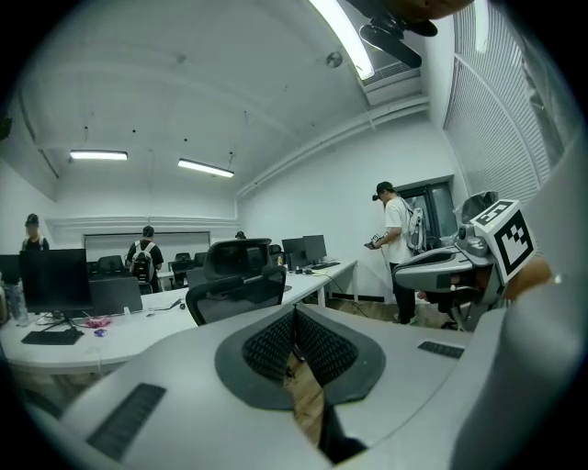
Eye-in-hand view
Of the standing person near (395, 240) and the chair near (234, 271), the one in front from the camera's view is the chair.
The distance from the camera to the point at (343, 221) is 239 cm.
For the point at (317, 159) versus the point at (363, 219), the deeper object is the point at (317, 159).
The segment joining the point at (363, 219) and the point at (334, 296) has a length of 153 cm.
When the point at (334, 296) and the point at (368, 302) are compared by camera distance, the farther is the point at (334, 296).
